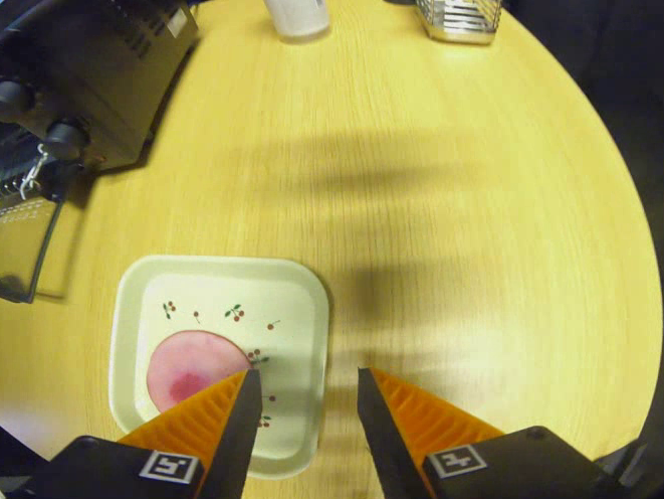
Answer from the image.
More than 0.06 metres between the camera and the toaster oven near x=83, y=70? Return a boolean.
True
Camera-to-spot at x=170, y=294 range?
0.208 metres.
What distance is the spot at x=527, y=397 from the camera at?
0.156 metres.
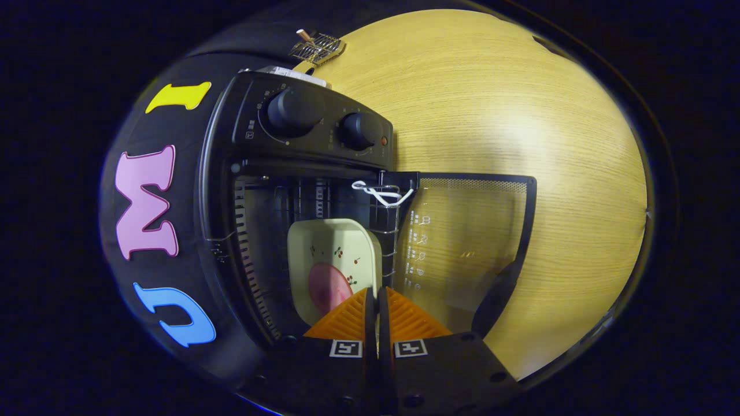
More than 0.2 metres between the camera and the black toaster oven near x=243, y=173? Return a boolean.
False
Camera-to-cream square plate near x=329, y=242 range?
0.195 metres.
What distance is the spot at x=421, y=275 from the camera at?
0.212 metres.
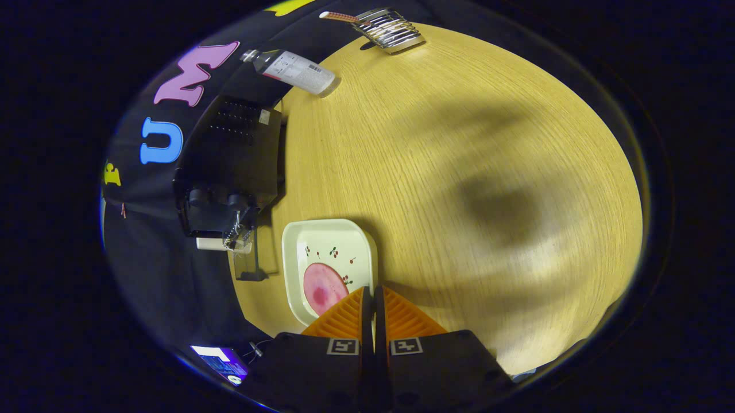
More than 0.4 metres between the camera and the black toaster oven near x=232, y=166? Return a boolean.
False
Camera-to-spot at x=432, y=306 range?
0.136 metres.
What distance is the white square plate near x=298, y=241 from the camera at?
0.234 metres.
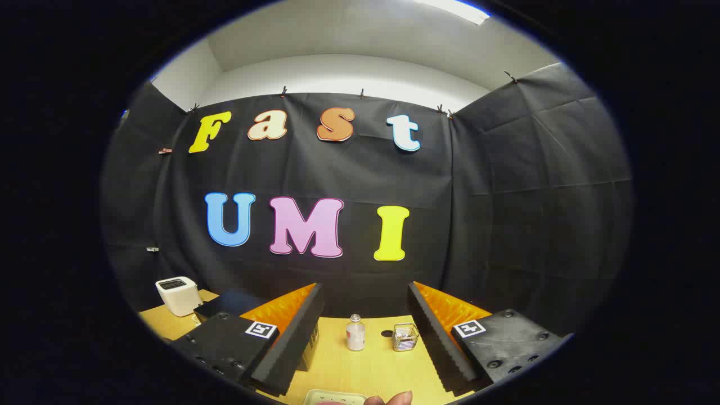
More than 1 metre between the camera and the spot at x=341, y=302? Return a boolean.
False
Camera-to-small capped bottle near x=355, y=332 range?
0.432 metres.
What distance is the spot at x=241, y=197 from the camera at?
0.771 metres.
